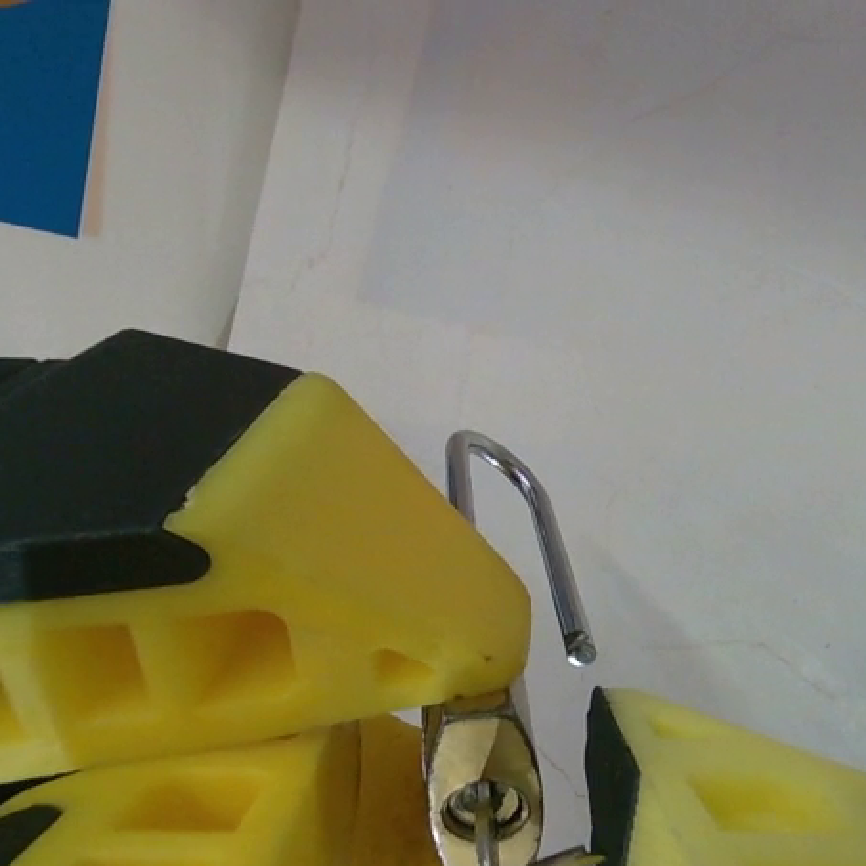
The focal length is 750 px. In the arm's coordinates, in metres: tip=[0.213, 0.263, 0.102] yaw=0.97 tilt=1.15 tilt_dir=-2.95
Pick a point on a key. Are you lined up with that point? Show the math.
Key: at (482, 777)
Going straight down, the gripper lands at: (477, 727)
Gap right in the image ≈ 0.014 m
Gap up in the image ≈ -0.003 m
Image right, in the arm's axes = (cos(yaw), sin(yaw)) = (cos(0.97), sin(0.97)) = (0.565, 0.825)
Image up, in the arm's axes = (-sin(yaw), cos(yaw)) = (-0.825, 0.565)
Move = gap right * image right + gap up * image up = 0.014 * (0.565, 0.825) + (-0.003) * (-0.825, 0.565) = (0.010, 0.010) m
Target = tip + move = (0.213, 0.263) + (0.010, 0.010) = (0.223, 0.273) m
Distance to move = sqrt(0.010^2 + 0.010^2) = 0.014 m
Lined up (within 0.02 m)? 0.014 < 0.02, so yes
